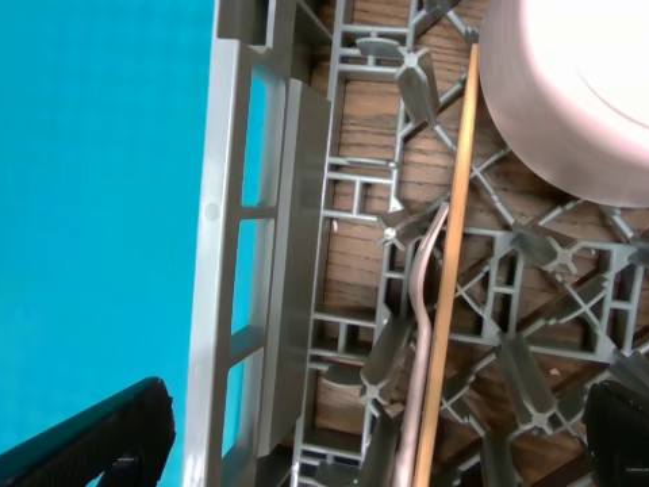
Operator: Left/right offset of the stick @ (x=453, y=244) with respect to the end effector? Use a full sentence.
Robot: Centering the tool tip on the stick @ (x=453, y=244) calls for a sideways translation of 30 mm to the right.
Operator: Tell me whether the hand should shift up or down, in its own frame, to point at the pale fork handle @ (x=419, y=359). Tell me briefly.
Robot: Shift down.
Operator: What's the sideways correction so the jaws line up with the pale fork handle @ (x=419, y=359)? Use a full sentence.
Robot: Compared with the fingertips, the pale fork handle @ (x=419, y=359) sits off to the side by 17 mm to the right.
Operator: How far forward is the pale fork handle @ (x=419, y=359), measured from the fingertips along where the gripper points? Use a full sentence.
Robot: The pale fork handle @ (x=419, y=359) lies ahead of the gripper tips, along the gripper axis, by 77 mm.
